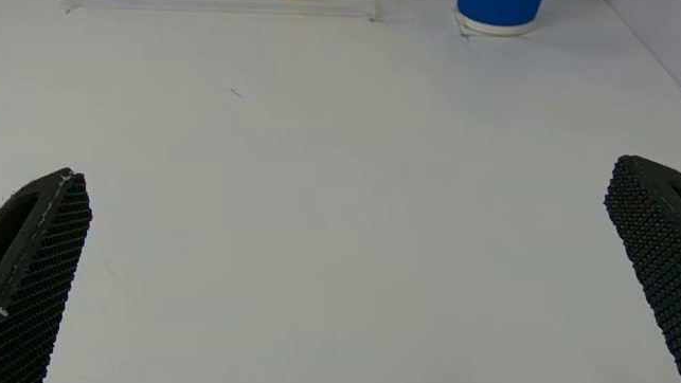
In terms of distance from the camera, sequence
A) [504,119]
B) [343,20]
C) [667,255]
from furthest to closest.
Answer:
[343,20], [504,119], [667,255]

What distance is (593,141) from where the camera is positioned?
412mm

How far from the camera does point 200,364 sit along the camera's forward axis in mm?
263

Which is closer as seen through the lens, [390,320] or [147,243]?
[390,320]

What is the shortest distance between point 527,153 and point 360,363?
0.183 metres

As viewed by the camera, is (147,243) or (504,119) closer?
(147,243)

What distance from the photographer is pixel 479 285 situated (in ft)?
1.015

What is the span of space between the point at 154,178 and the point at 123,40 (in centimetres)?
16.5

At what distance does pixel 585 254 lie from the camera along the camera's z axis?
0.332 metres

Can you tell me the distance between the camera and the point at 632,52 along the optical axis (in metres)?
0.511

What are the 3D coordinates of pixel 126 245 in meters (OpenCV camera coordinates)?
(-0.099, 0.025, 0.312)

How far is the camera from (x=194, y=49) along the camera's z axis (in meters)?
0.470

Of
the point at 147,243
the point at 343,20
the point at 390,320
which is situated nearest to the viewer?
the point at 390,320

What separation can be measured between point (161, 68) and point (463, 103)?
19.5cm

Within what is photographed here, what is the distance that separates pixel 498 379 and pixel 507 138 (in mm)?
177

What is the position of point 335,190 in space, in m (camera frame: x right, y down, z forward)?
(-0.003, 0.000, 0.355)

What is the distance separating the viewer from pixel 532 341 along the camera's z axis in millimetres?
286

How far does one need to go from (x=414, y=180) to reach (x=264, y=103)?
110mm

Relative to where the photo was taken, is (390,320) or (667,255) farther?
(390,320)

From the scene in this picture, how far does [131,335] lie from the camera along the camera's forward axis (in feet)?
0.887

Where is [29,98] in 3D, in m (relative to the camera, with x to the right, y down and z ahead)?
(-0.188, -0.056, 0.406)

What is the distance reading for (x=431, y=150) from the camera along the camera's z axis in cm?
39.2

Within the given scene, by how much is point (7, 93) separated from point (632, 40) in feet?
1.435
